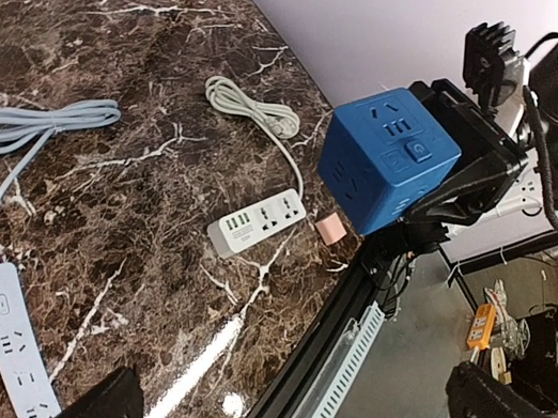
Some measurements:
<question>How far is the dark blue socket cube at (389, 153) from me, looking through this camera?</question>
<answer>19 cm.</answer>
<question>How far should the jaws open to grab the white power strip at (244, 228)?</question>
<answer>5 cm.</answer>
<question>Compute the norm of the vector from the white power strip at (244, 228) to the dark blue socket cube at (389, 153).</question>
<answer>31 cm.</answer>
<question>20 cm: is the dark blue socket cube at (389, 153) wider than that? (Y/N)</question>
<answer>N.</answer>
